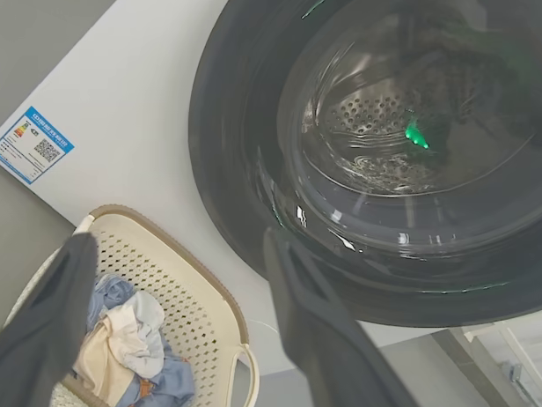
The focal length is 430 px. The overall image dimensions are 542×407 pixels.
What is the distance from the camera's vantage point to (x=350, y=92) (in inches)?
18.20

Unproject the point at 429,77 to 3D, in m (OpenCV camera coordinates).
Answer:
(0.154, -0.125, 0.453)

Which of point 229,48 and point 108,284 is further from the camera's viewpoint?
point 108,284

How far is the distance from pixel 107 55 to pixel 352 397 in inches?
15.45

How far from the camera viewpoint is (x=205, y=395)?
547 mm

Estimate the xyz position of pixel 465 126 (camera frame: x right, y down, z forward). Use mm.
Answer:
(199, -81, 489)

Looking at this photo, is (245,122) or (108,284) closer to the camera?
(245,122)

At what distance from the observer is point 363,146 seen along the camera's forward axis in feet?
1.668

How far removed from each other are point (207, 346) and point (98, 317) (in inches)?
6.62

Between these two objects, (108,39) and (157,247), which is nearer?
(108,39)

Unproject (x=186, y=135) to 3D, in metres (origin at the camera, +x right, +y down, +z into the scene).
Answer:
(-0.087, -0.070, 0.442)

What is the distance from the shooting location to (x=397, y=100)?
47.3cm

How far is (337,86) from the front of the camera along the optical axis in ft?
1.482

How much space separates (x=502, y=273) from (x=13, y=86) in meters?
0.659

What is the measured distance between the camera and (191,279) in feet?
1.877

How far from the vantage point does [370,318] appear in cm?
55.0

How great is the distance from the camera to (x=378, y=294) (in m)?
0.538

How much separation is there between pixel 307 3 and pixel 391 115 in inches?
7.23

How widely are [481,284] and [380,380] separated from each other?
0.499 m

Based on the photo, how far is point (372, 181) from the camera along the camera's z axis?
536mm

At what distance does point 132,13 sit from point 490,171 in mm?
408
